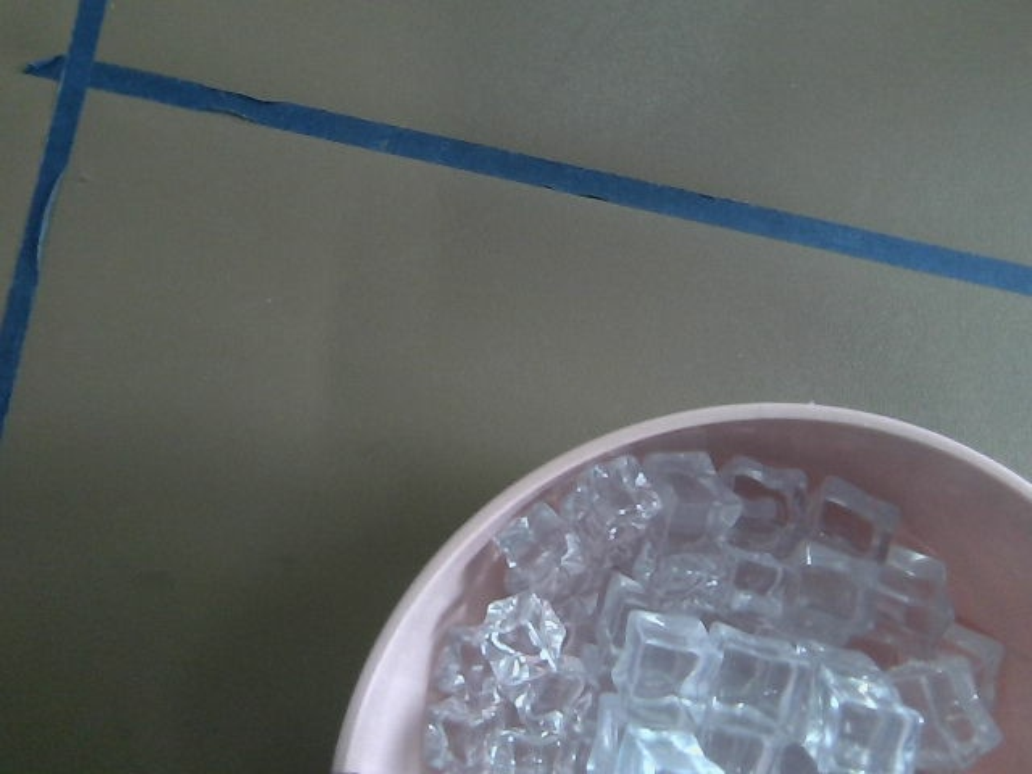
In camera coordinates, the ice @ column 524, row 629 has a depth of 8.5 inches.
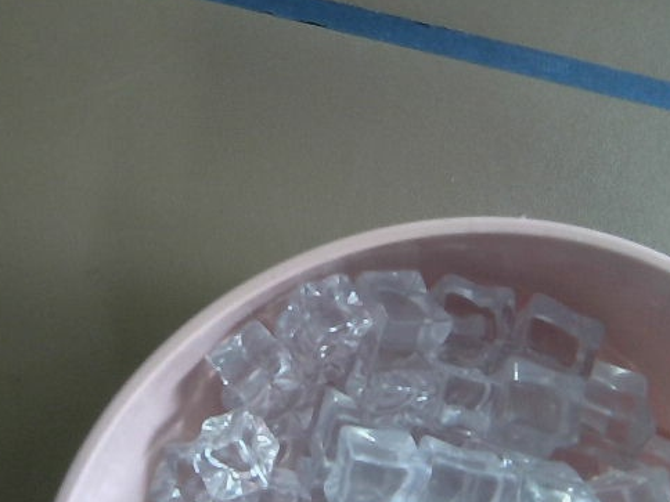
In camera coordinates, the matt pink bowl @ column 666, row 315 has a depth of 6.4 inches.
